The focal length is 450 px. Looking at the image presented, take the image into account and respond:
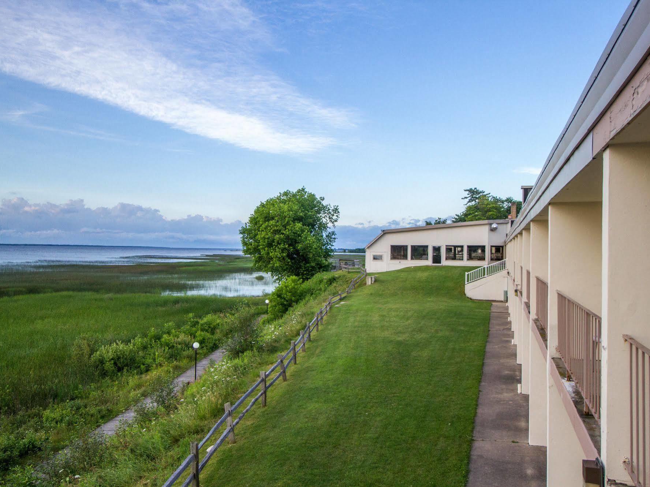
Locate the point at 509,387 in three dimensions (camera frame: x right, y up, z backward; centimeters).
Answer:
(521, -408, -1254)

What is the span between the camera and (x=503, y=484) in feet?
25.3

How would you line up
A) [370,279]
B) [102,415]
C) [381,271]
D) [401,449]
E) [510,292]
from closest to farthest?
1. [401,449]
2. [102,415]
3. [510,292]
4. [370,279]
5. [381,271]

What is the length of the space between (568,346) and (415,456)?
15.4 feet

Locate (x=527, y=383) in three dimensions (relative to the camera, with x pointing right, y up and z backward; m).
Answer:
(5.34, -3.69, -11.67)

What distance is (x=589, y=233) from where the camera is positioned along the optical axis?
19.2 ft

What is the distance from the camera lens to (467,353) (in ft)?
52.5

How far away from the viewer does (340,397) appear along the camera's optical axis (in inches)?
469

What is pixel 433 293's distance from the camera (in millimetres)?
30583

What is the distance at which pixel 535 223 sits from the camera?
903cm

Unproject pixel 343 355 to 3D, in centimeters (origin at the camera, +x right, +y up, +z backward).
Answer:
(67, -398, -1600)

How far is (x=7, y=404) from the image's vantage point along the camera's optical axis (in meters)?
16.6

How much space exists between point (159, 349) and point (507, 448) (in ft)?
65.9

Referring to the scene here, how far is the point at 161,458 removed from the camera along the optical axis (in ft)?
33.6

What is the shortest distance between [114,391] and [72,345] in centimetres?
579

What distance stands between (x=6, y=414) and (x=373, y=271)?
31101 mm

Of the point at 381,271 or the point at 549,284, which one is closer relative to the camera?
the point at 549,284

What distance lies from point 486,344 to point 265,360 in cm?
856

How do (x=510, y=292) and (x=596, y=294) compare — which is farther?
(x=510, y=292)

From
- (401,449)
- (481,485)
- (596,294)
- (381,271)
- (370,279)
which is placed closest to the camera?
(596,294)

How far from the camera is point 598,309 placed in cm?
619

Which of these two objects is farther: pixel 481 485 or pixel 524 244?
pixel 524 244

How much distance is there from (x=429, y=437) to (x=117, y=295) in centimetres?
3638
